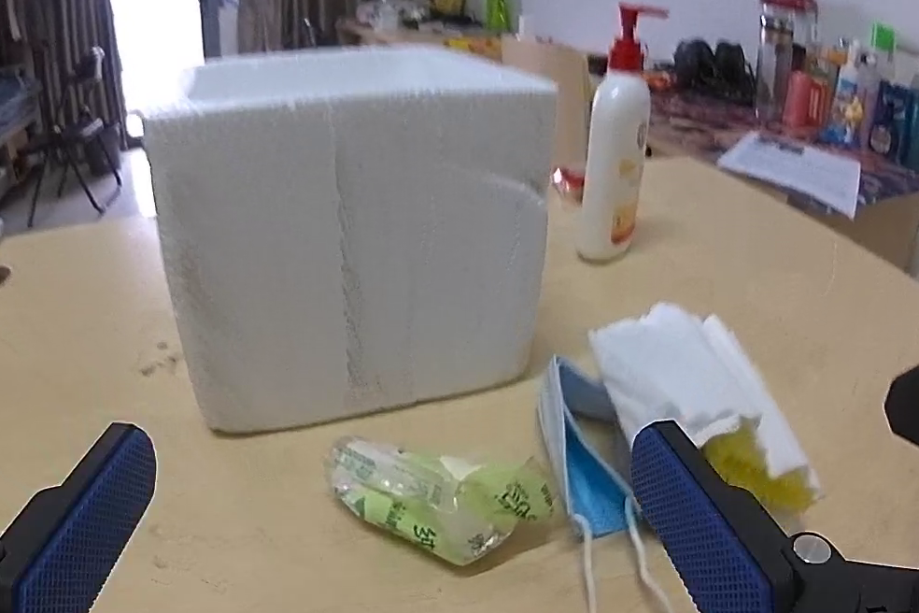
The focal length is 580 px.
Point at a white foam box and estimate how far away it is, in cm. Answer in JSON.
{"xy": [352, 208], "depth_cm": 23.5}
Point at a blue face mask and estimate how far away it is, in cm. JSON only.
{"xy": [597, 495], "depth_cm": 22.2}
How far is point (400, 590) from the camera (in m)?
0.195
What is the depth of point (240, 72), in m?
0.344
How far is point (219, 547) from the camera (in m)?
0.211
